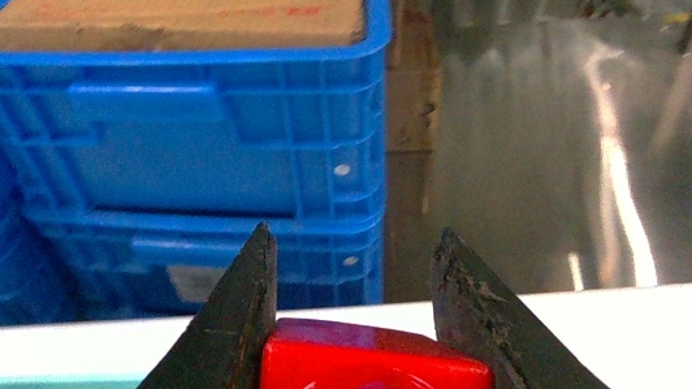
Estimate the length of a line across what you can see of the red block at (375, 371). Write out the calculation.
Actual span ≈ 3.3 cm
Endpoints: (260, 371), (491, 371)
Span in pixels = 491 - 260 = 231 px
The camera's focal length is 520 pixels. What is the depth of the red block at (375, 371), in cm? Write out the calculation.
Distance from the camera = focal length · actual span / span in pixels = 520 · 3.3 / 231 = 7.4 cm
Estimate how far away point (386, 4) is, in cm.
37.6
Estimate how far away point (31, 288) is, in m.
0.484
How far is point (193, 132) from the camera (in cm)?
37.8
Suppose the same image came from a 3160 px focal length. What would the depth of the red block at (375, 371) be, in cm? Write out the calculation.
Distance from the camera = focal length · actual span / span in pixels = 3160 · 3.3 / 231 = 45.1 cm
